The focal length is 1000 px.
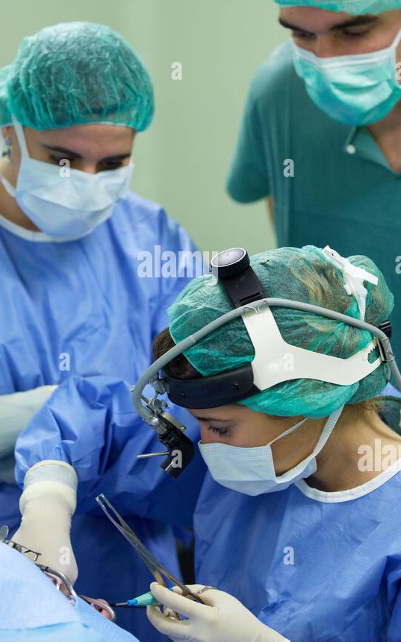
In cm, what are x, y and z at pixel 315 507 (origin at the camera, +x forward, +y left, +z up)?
(149, -17, -28)

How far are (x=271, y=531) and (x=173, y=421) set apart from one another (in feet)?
0.75

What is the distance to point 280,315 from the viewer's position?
133cm

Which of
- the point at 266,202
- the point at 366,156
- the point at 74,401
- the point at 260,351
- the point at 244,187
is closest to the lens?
the point at 260,351

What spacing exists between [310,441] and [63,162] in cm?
69

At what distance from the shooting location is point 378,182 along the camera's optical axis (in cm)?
203

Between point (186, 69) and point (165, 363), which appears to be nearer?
point (165, 363)

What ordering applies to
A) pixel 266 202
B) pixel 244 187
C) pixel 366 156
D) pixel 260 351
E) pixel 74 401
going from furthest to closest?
pixel 266 202, pixel 244 187, pixel 366 156, pixel 74 401, pixel 260 351

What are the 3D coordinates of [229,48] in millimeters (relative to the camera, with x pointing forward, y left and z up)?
(3117, -91, 855)

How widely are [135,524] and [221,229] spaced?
1602mm

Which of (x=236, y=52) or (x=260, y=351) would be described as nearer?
(x=260, y=351)

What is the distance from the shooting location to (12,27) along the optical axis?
3276 millimetres

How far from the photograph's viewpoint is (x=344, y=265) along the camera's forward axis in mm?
1403

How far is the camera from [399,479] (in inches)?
56.8

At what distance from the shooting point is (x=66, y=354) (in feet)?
5.93

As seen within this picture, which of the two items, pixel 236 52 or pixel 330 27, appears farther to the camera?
pixel 236 52

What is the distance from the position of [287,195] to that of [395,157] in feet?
0.86

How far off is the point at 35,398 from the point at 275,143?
2.73 ft

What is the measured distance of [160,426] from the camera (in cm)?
144

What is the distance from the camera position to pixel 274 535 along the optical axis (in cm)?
152

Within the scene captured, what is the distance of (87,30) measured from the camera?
1.76 meters

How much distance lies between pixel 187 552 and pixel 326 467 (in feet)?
3.11

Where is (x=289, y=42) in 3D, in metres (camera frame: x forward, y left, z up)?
(2.19, -0.20, 0.61)
